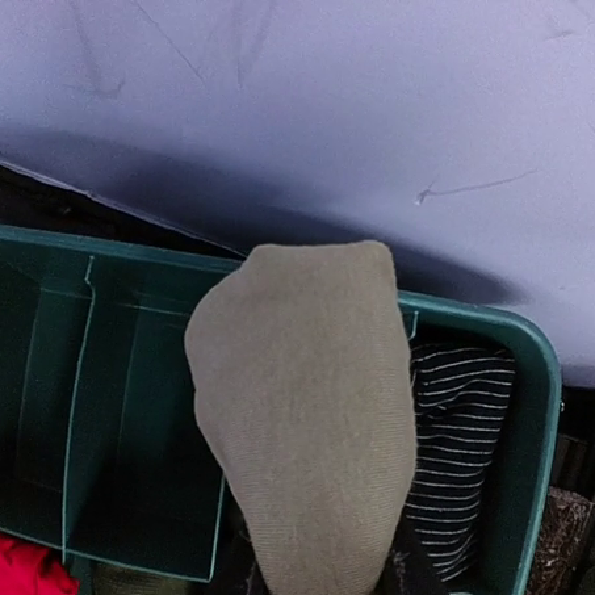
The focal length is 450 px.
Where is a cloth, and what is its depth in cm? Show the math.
Pixel: (298, 353)
Endpoints: (210, 445), (414, 430)
Size in the image = √((414 - 210)² + (445 - 430)²) = 205 px
True size ≈ 3.7 cm
Distance from the camera = focal length · true size / size in the image = 450 · 3.7 / 205 = 8.1 cm
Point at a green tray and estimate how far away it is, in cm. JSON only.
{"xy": [57, 436], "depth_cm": 20.1}
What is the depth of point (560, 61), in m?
0.069
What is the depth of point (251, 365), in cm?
7.8
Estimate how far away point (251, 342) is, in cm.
8.0
